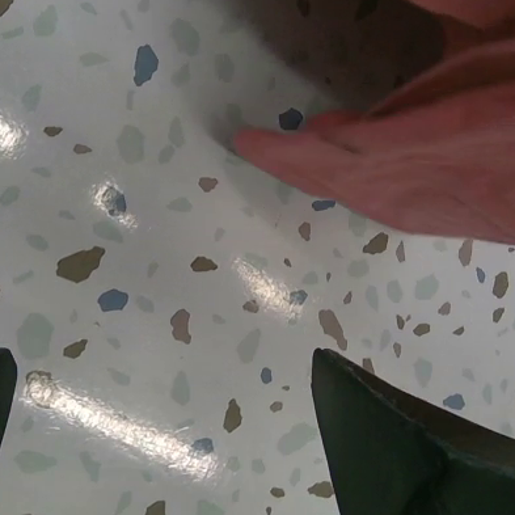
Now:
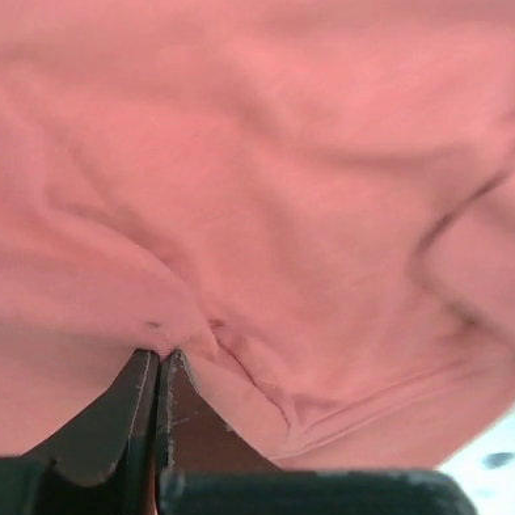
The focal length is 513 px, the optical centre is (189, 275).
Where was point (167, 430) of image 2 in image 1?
on the gripper
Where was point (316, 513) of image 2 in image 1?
on the gripper
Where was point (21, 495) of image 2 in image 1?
on the gripper
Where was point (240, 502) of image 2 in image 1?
on the gripper
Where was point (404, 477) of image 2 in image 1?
on the gripper
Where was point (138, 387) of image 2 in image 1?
on the gripper
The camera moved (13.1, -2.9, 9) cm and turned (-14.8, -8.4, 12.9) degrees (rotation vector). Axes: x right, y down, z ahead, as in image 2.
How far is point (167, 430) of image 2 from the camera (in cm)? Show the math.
Match in image 1: it moves with the camera, so can't triangulate
Estimated depth: about 8.7 cm
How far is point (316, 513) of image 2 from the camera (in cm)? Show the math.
Match in image 1: it moves with the camera, so can't triangulate
Estimated depth: about 3.2 cm
